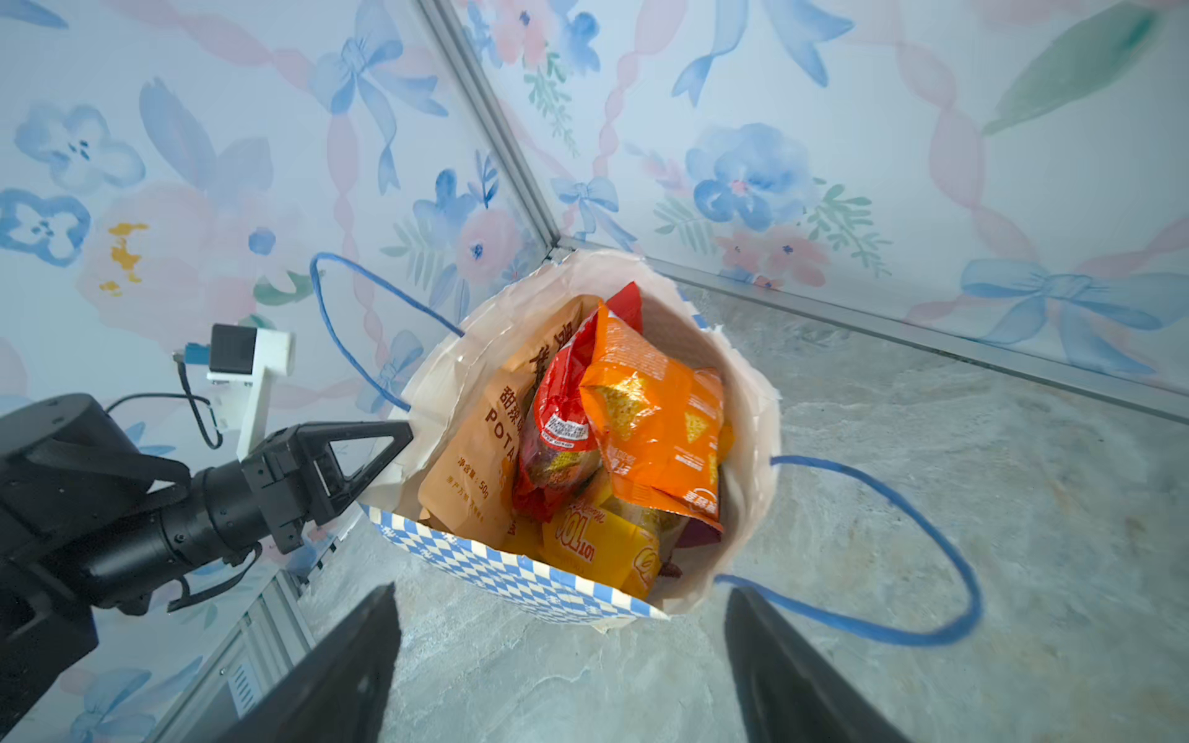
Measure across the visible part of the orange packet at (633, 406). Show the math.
True size: about 10.6 cm
Edge pixels: (582, 405), (724, 409)
Size in pixels = sqrt((724 - 582)^2 + (409 - 405)^2) = 142 px
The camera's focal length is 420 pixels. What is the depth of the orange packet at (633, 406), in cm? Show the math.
Distance from the camera = focal length * true size / size in pixels = 420 * 10.6 / 142 = 31.4 cm
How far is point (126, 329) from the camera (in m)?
0.438
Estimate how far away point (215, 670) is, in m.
0.616
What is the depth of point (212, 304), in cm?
48.6
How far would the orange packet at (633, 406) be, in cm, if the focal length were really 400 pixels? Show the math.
Distance from the camera = focal length * true size / size in pixels = 400 * 10.6 / 142 = 29.9 cm
